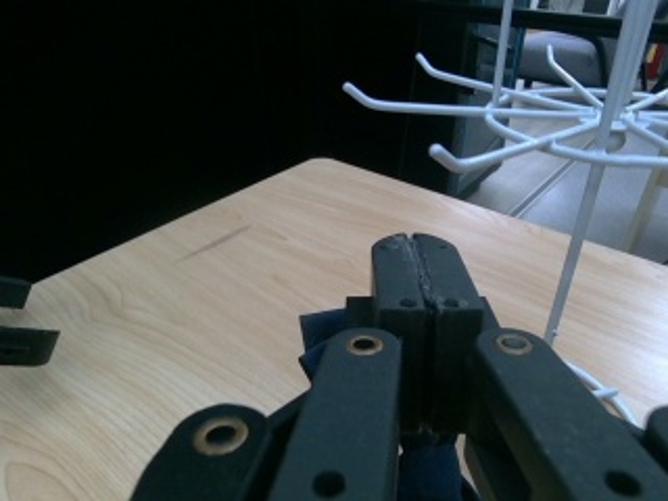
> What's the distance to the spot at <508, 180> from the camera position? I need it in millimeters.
2094
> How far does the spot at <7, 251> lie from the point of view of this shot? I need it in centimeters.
100.2
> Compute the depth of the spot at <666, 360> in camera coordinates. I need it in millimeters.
322
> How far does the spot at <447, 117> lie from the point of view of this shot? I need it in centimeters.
145.9
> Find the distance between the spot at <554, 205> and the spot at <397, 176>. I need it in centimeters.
83.9
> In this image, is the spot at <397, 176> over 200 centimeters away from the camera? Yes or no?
no
